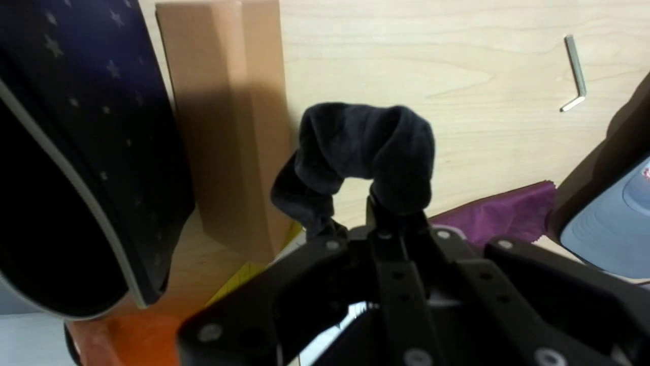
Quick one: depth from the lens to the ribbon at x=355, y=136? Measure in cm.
13.4
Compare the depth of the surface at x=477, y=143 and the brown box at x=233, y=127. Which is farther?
surface at x=477, y=143
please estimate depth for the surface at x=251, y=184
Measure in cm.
22.4
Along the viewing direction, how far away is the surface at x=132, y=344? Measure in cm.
30.1
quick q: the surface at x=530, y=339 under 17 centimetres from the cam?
yes
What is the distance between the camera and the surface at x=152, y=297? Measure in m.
0.201
